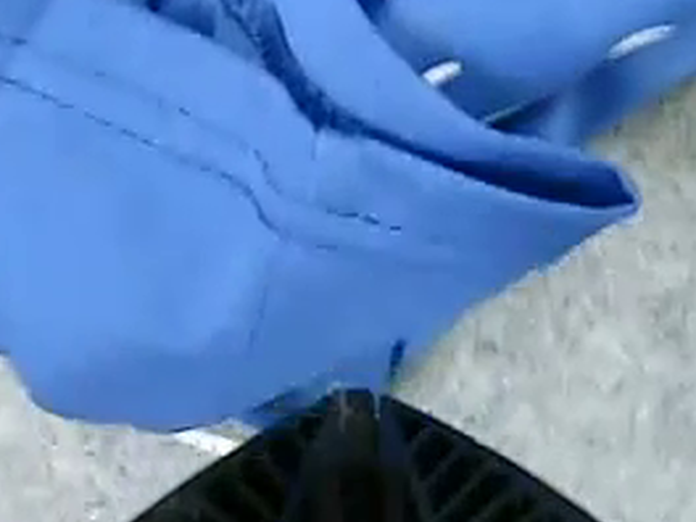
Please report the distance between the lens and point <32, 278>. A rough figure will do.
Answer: 6 inches.
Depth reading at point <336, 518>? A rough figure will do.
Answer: It's 5 inches away.
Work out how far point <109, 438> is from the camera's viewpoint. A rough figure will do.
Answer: 9 inches.
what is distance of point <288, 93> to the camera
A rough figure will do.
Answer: That's 6 inches.
